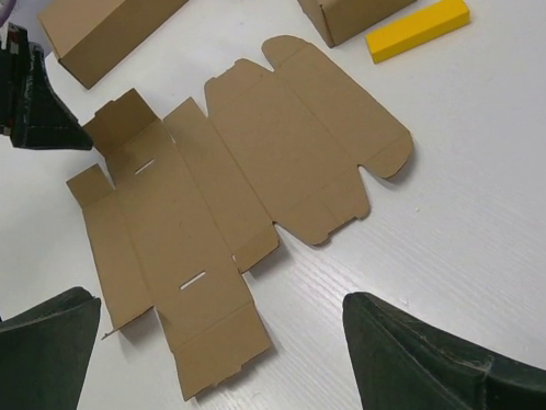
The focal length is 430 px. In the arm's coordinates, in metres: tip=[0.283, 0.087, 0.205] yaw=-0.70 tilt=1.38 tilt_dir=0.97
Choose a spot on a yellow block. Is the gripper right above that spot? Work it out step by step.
Yellow block: pixel (444, 16)
Spot straight below the gripper: (346, 387)
Error right in the image: about 0.132 m
Error up in the image: about 0.312 m
Image right, in the arm's axes = (cos(yaw), sin(yaw)) = (cos(-0.70), sin(-0.70)) = (0.765, -0.644)
Image up, in the arm's axes = (-sin(yaw), cos(yaw)) = (0.644, 0.765)
Move = error right * image right + error up * image up = 0.132 * (0.765, -0.644) + 0.312 * (0.644, 0.765) = (0.302, 0.154) m
Goal = tip + move = (0.283, 0.087) + (0.302, 0.154) = (0.585, 0.241) m
Distance to move = sqrt(0.302^2 + 0.154^2) = 0.339 m
Lined up (within 0.02 m)? 0.339 >= 0.02, so no
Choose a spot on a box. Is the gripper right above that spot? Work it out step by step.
Box: pixel (193, 204)
Spot straight below the gripper: (346, 387)
Error right in the image: about -0.136 m
Error up in the image: about 0.194 m
Image right, in the arm's axes = (cos(yaw), sin(yaw)) = (cos(-0.70), sin(-0.70)) = (0.765, -0.644)
Image up, in the arm's axes = (-sin(yaw), cos(yaw)) = (0.644, 0.765)
Move = error right * image right + error up * image up = -0.136 * (0.765, -0.644) + 0.194 * (0.644, 0.765) = (0.021, 0.236) m
Goal = tip + move = (0.283, 0.087) + (0.021, 0.236) = (0.304, 0.323) m
Distance to move = sqrt(0.021^2 + 0.236^2) = 0.237 m
Lined up (within 0.02 m)? 0.237 >= 0.02, so no
